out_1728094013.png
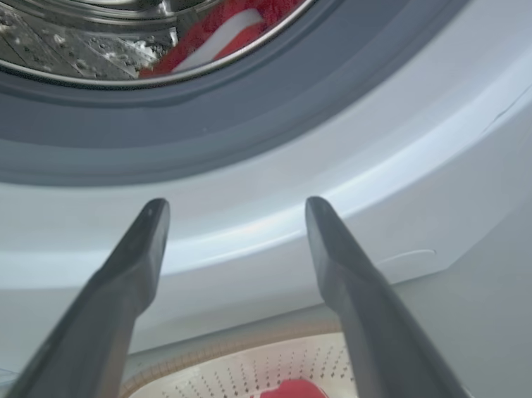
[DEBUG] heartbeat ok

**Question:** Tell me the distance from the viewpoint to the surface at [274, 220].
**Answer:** 27.0 centimeters

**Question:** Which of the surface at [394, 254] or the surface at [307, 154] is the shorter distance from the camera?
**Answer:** the surface at [307, 154]

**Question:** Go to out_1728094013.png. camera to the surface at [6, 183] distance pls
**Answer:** 17.7 centimeters

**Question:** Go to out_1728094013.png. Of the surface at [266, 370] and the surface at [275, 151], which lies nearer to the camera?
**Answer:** the surface at [275, 151]

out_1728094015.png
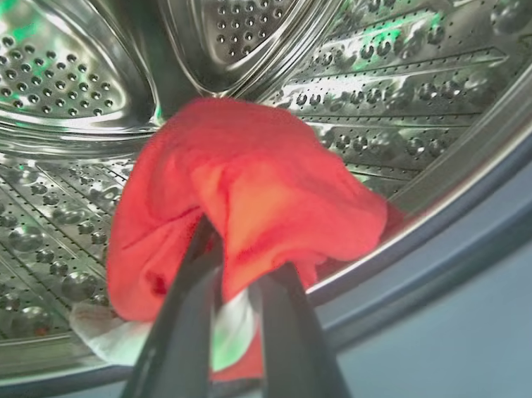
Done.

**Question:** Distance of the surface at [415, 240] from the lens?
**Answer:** 18.2 centimeters

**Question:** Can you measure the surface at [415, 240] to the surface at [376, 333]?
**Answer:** 5.1 centimeters

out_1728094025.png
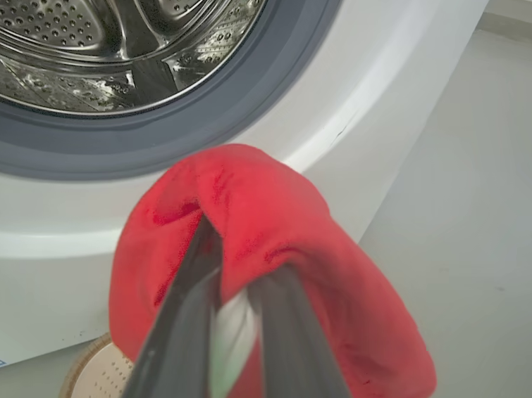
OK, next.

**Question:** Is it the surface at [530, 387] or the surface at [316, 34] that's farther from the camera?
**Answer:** the surface at [530, 387]

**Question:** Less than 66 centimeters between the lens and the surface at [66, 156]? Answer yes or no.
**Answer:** yes

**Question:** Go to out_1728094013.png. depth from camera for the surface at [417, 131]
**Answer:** 23.8 centimeters

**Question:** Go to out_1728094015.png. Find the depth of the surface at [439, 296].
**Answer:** 16.5 centimeters

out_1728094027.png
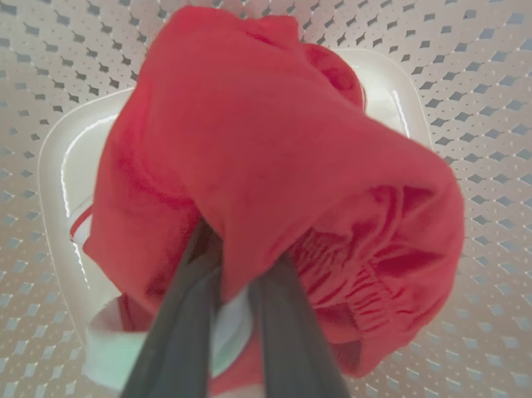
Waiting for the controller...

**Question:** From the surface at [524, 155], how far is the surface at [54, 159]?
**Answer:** 26.4 centimeters

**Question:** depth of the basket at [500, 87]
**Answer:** 19.3 centimeters

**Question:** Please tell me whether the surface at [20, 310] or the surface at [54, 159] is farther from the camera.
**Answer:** the surface at [54, 159]

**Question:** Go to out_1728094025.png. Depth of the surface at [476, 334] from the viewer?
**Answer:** 56.6 centimeters

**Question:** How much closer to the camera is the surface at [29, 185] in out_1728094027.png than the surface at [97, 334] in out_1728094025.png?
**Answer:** 29.1 centimeters

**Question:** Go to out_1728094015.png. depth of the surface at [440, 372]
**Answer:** 15.0 centimeters

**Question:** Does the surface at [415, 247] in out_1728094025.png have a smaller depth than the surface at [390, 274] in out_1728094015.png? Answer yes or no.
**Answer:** no

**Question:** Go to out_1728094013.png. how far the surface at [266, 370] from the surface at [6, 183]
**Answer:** 29.9 centimeters

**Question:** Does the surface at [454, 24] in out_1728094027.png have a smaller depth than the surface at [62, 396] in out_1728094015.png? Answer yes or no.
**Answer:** no

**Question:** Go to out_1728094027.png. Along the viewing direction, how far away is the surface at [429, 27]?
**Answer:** 19.0 centimeters

